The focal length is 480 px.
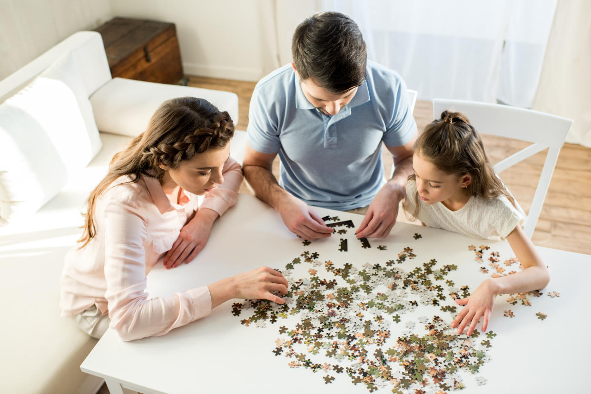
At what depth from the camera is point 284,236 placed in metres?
1.61

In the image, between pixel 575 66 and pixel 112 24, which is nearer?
pixel 575 66

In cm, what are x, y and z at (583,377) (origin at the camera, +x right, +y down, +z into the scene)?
(71, 44, 119)

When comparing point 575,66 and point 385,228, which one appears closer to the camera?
point 385,228

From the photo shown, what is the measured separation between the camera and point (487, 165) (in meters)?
1.52

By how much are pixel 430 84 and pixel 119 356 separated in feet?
11.1

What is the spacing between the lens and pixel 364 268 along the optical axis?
149 cm

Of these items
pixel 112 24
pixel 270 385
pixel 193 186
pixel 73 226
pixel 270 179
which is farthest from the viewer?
pixel 112 24

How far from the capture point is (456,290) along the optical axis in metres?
1.41

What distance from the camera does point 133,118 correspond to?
2.72 metres

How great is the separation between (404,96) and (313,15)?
0.49m

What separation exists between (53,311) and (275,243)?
948mm

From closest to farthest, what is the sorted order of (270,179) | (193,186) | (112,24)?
(193,186)
(270,179)
(112,24)

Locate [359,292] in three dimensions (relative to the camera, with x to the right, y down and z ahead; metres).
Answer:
(0.19, 0.28, 1.42)

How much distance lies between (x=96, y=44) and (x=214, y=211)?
5.73 ft

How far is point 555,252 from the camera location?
4.97ft

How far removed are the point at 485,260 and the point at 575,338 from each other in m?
0.32

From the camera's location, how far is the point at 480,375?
3.95ft

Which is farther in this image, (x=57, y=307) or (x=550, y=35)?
(x=550, y=35)

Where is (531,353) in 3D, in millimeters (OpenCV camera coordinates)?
(605, 403, 1241)

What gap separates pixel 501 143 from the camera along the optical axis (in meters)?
3.53

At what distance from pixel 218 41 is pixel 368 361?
142 inches

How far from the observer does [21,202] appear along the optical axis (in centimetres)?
217
